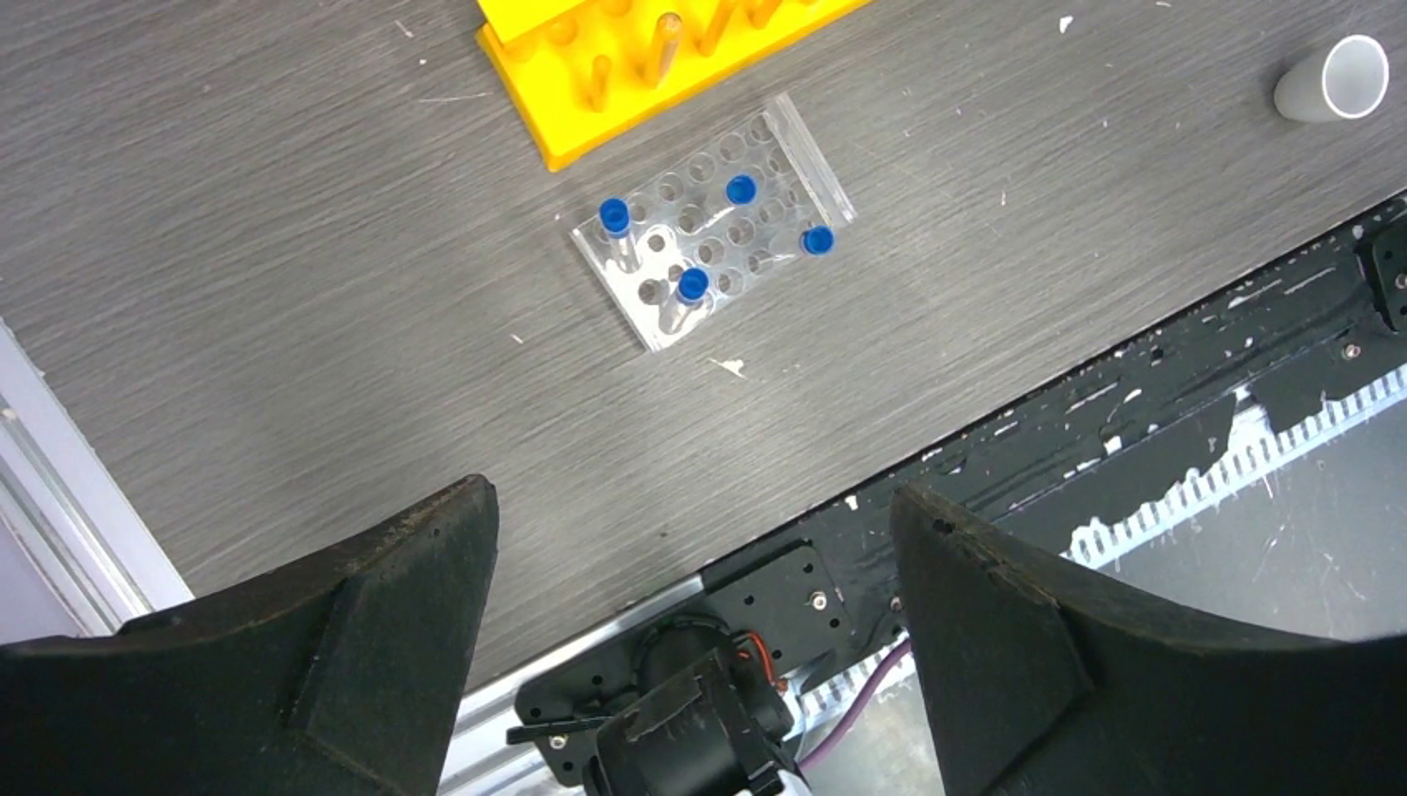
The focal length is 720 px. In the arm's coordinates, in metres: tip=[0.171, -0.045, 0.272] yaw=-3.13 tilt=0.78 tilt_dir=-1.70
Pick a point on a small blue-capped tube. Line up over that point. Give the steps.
Small blue-capped tube: pixel (613, 208)
Where the gripper would land: (633, 385)
Offset right in the image ~ -0.012 m
Offset up in the image ~ 0.085 m
Image right, in the arm's axes = (cos(yaw), sin(yaw)) = (cos(-3.13), sin(-3.13)) = (-1.000, -0.012)
Image up, in the arm's axes = (-sin(yaw), cos(yaw)) = (0.012, -1.000)
Move = offset right * image right + offset up * image up = -0.012 * (-1.000, -0.012) + 0.085 * (0.012, -1.000) = (0.013, -0.085) m
Target = tip + move = (0.171, -0.045) + (0.013, -0.085) = (0.184, -0.130) m
Length of the move = sqrt(0.013**2 + (-0.085)**2) = 0.086 m
Already lined up (within 0.02 m)? 0.086 >= 0.02, so no
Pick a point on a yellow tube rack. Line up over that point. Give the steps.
Yellow tube rack: pixel (603, 62)
Where the gripper would land: (633, 385)
Offset right in the image ~ -0.015 m
Offset up in the image ~ 0.146 m
Image right, in the arm's axes = (cos(yaw), sin(yaw)) = (cos(-3.13), sin(-3.13)) = (-1.000, -0.012)
Image up, in the arm's axes = (-sin(yaw), cos(yaw)) = (0.012, -1.000)
Move = offset right * image right + offset up * image up = -0.015 * (-1.000, -0.012) + 0.146 * (0.012, -1.000) = (0.017, -0.146) m
Target = tip + move = (0.171, -0.045) + (0.017, -0.146) = (0.188, -0.191) m
Length of the move = sqrt(0.017**2 + (-0.146)**2) = 0.147 m
Already lined up (within 0.02 m)? 0.147 >= 0.02, so no
